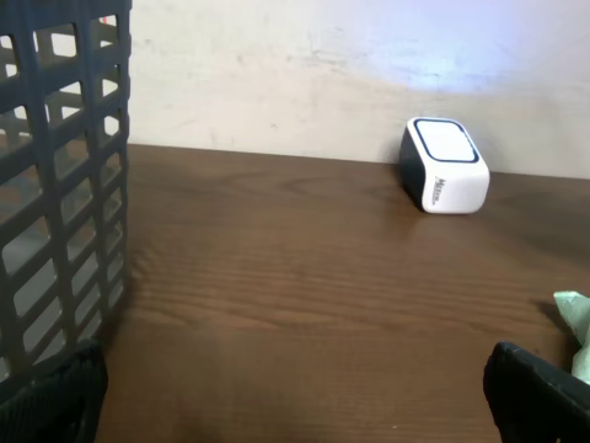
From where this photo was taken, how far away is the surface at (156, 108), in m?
0.571 m
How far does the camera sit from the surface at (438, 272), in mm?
402 mm
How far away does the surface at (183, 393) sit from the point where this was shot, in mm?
260 mm
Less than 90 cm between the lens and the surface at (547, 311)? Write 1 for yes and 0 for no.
1
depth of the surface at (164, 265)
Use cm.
36.5 cm
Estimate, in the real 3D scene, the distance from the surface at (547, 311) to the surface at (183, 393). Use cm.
32.8 cm
